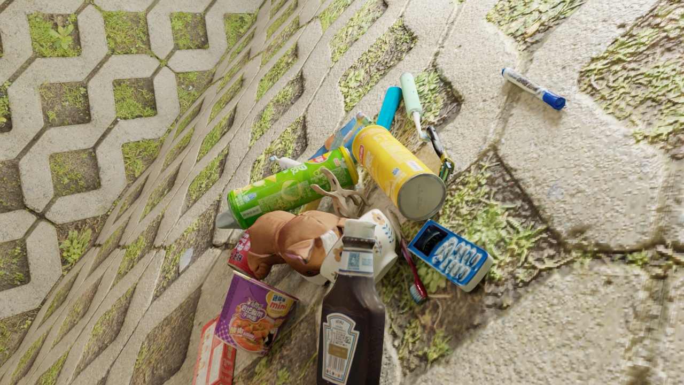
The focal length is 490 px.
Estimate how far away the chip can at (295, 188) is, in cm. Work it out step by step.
Opposite edges: (215, 220), (354, 164)
Physical size parallel to the image plane ≈ 25.5 cm
Apparent size = √((354 - 215)² + (220 - 164)²) = 150 px
Distance = focal length · physical size / apparent size = 490 · 25.5 / 150 = 83.3 cm
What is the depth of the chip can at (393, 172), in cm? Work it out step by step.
Opposite edges: (357, 133), (436, 212)
Physical size parallel to the image plane ≈ 16.6 cm
Apparent size = √((436 - 357)² + (212 - 133)²) = 112 px
Distance = focal length · physical size / apparent size = 490 · 16.6 / 112 = 72.6 cm
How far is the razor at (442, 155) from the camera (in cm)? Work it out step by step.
Opposite edges: (431, 125), (447, 181)
Physical size parallel to the image plane ≈ 8.4 cm
Apparent size = √((447 - 431)² + (181 - 125)²) = 58 px
Distance = focal length · physical size / apparent size = 490 · 8.4 / 58 = 71.0 cm
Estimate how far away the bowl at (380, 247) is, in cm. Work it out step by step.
Opposite edges: (389, 220), (329, 281)
Physical size parallel to the image plane ≈ 11.1 cm
Apparent size = √((389 - 329)² + (281 - 220)²) = 86 px
Distance = focal length · physical size / apparent size = 490 · 11.1 / 86 = 63.2 cm
